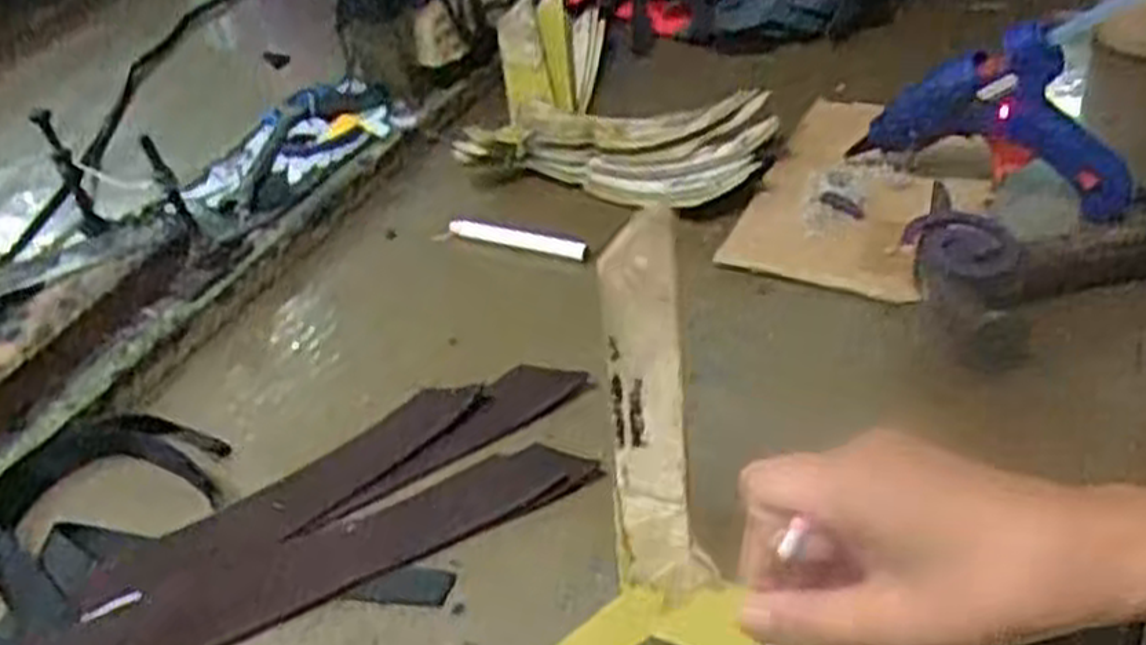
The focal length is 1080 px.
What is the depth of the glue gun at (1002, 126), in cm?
54.3
